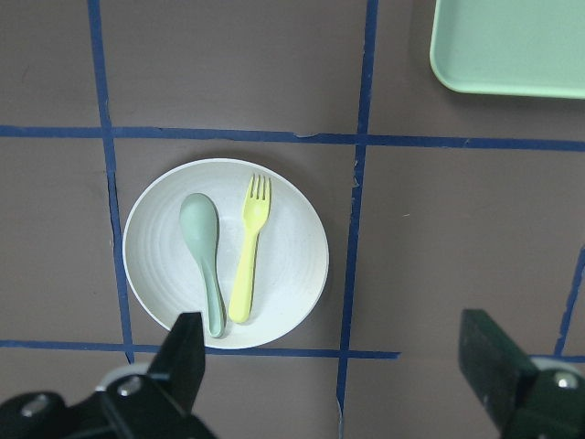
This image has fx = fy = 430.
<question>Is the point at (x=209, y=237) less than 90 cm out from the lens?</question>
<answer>yes</answer>
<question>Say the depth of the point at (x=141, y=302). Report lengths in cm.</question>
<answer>42.4 cm</answer>
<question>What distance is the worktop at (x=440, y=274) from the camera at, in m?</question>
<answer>0.445 m</answer>
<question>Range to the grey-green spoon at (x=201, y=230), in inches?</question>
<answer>16.2 in</answer>
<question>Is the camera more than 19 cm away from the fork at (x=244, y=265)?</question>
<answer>yes</answer>
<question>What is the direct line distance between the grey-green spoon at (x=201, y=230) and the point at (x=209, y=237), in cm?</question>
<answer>1.1 cm</answer>
